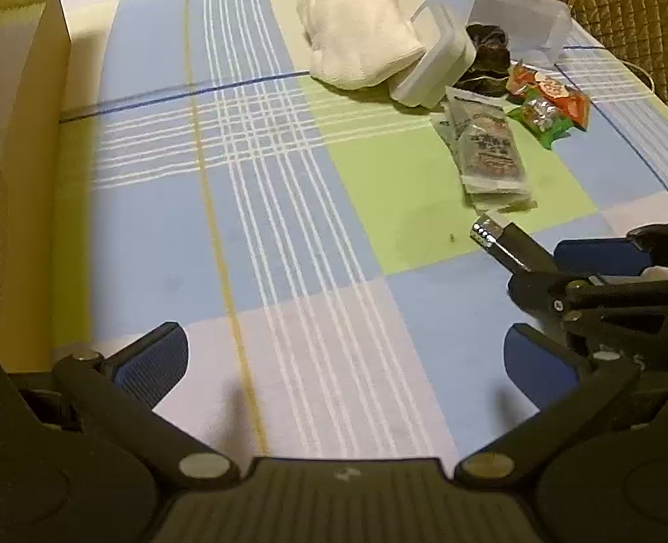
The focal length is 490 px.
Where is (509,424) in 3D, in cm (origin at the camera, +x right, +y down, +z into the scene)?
(7.7, 7.0, 20.0)

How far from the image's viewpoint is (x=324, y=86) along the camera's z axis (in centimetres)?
32.4

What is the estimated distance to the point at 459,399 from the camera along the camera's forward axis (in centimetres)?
20.7

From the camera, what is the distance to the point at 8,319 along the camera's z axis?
0.534 feet

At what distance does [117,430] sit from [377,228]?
0.202 meters

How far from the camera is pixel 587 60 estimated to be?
1.223ft

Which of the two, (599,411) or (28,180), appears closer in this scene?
(599,411)

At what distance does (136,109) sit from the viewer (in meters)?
0.302

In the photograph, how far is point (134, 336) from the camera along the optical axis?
0.216m

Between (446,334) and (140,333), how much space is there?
14.4cm

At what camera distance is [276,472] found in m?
0.063

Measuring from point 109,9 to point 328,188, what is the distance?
30.5cm

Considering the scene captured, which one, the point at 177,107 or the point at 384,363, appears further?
the point at 177,107

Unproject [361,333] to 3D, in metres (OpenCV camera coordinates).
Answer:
(0.013, 0.029, 0.224)

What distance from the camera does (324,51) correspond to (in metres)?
0.309

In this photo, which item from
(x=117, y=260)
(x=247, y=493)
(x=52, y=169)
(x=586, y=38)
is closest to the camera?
(x=247, y=493)

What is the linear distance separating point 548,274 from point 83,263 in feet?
0.764

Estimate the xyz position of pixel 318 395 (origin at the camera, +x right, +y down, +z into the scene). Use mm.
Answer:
(-7, 54, 207)

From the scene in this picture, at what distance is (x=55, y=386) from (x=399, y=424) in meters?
0.149

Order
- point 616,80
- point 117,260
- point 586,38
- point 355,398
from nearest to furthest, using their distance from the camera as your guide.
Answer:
point 355,398 < point 117,260 < point 616,80 < point 586,38

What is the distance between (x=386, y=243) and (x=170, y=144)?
0.490 ft

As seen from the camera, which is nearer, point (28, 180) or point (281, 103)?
point (28, 180)

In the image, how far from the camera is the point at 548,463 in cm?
6.4
